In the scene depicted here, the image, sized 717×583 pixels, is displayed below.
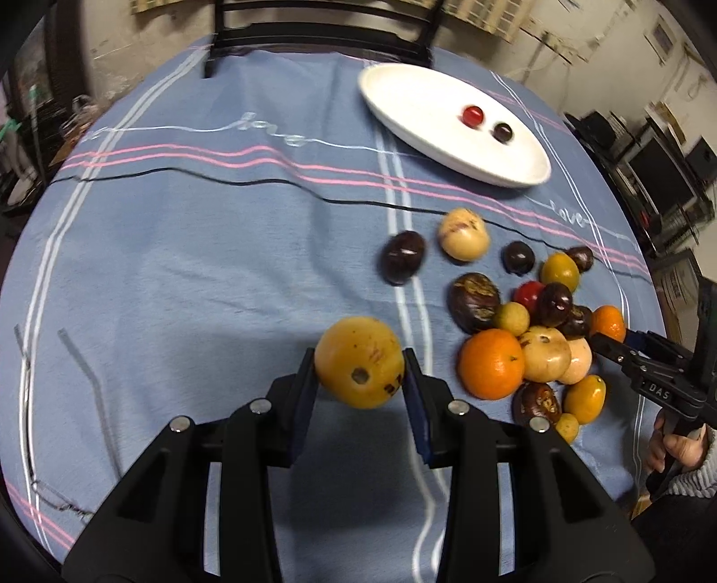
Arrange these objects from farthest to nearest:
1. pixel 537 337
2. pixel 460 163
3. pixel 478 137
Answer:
pixel 478 137 → pixel 460 163 → pixel 537 337

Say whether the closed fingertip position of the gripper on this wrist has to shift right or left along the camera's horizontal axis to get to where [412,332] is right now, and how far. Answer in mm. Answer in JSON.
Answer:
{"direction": "right", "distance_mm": 34}

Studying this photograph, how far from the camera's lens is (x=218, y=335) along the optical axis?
13.9 centimetres

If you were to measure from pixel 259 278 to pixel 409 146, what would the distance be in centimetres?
19.9

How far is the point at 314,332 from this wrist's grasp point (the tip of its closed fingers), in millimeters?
34

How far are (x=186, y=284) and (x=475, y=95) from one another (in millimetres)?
443

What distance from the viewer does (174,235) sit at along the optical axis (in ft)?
0.508

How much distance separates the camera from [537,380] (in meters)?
0.151

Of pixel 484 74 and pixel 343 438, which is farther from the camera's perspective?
pixel 484 74

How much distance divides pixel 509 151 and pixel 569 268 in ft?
0.642

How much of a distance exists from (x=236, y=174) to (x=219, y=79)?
217mm

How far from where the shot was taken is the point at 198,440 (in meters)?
0.063

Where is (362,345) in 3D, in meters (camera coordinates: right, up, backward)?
(0.002, -0.023, -0.100)

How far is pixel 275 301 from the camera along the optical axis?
15.4 cm

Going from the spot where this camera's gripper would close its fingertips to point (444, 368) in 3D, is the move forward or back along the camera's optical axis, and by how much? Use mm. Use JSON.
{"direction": "forward", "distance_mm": 30}

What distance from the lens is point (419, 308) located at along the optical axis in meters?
0.178

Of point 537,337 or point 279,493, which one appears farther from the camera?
point 537,337

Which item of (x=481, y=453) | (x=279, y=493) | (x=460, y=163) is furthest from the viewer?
(x=460, y=163)

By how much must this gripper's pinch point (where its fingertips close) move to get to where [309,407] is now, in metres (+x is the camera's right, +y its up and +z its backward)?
(-0.018, -0.011, 0.037)

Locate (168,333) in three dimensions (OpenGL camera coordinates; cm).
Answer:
(-11.0, -2.8, -13.1)

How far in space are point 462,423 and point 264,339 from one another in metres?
0.113

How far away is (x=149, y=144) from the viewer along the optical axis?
18.1 cm

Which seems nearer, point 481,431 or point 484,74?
point 481,431

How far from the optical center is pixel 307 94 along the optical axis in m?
0.258

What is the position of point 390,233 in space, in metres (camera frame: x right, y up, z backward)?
(0.024, 0.037, -0.199)

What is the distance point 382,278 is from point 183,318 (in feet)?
0.420

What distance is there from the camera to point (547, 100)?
0.858 m
